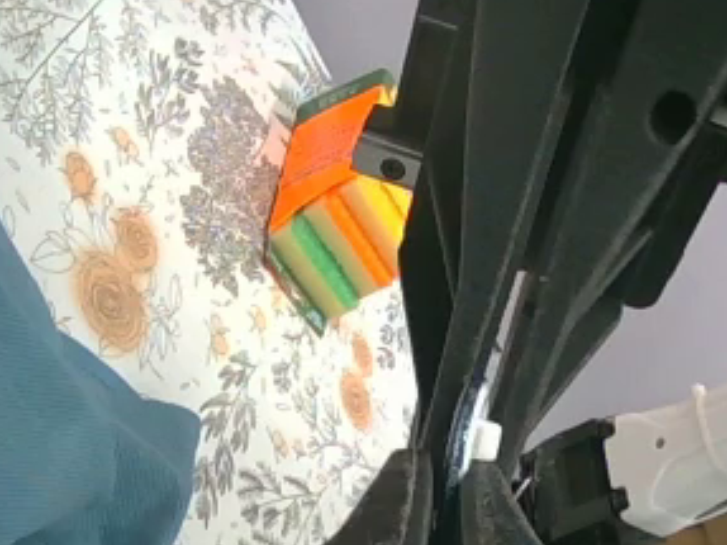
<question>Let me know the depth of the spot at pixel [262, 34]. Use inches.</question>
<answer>26.1 inches</answer>
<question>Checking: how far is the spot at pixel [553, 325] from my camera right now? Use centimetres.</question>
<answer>16.8 centimetres</answer>
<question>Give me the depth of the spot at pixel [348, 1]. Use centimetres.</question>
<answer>76.7 centimetres</answer>
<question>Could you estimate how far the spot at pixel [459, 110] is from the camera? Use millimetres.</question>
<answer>199 millimetres</answer>
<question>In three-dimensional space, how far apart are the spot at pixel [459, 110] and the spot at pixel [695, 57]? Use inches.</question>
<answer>2.0 inches</answer>
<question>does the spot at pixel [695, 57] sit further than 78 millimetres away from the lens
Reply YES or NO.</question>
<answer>YES</answer>
